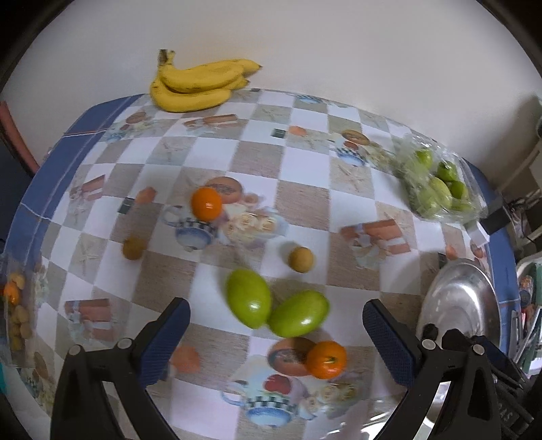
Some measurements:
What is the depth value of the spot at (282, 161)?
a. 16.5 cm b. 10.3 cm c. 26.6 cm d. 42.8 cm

c

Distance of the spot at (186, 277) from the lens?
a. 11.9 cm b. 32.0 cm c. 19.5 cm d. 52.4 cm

c

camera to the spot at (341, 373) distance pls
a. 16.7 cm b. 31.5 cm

a

